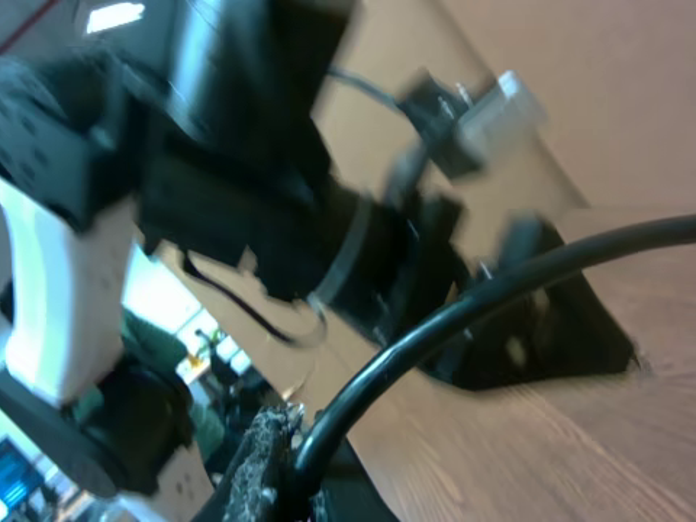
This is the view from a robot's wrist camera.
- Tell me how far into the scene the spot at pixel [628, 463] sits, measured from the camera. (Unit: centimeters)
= 49.5
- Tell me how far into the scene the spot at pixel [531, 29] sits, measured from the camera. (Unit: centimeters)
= 80.7
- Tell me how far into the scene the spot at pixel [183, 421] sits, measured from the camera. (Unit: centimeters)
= 36.0
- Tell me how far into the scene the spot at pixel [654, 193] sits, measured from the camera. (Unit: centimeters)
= 83.2
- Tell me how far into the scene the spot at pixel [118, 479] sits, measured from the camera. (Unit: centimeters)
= 31.4
